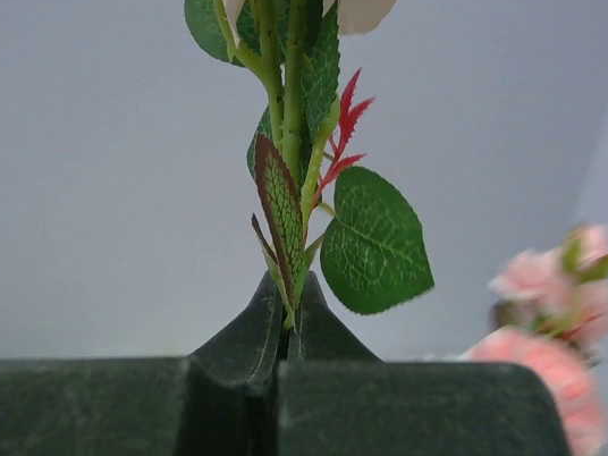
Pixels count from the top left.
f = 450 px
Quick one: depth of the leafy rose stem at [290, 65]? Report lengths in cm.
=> Roughly 12.3cm from the viewpoint.
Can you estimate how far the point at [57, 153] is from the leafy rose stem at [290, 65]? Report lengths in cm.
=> Just about 45.5cm.
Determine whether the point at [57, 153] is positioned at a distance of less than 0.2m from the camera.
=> no
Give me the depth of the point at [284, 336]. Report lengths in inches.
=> Depth: 3.7in.
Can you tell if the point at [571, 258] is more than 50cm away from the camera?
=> no
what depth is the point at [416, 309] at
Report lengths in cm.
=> Depth: 67.4cm.
